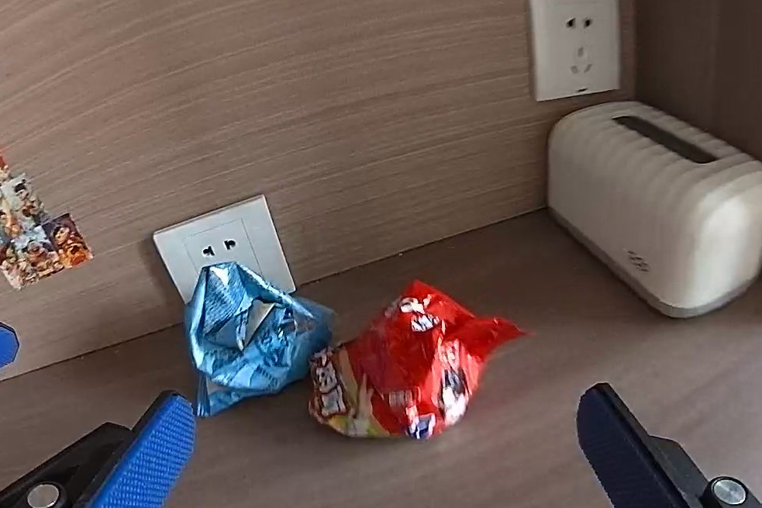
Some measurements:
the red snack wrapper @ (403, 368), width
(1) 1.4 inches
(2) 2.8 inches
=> 2
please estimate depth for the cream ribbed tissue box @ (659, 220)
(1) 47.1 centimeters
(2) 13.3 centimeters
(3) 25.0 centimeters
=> 3
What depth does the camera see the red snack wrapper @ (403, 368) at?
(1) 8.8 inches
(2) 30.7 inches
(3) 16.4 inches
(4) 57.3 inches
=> 1
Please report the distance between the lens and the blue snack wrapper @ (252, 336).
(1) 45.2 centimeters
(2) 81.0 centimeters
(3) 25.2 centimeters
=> 3
